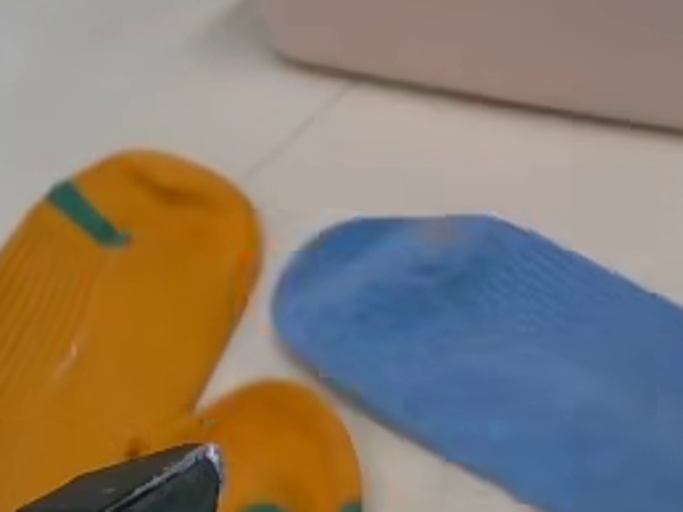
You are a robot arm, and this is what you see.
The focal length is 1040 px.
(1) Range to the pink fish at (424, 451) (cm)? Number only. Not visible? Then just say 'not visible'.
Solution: not visible
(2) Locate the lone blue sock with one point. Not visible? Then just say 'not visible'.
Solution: (647, 434)
